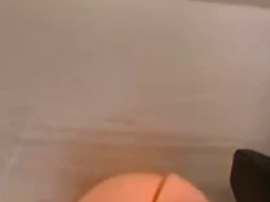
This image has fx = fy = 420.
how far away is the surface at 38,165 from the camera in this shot About 15.4 centimetres
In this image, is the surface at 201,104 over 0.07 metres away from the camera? Yes
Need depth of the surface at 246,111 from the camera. About 16.6 centimetres
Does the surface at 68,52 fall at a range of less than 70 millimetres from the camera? No
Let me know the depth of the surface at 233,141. About 16.9 centimetres
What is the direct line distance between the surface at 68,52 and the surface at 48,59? About 0.7 centimetres
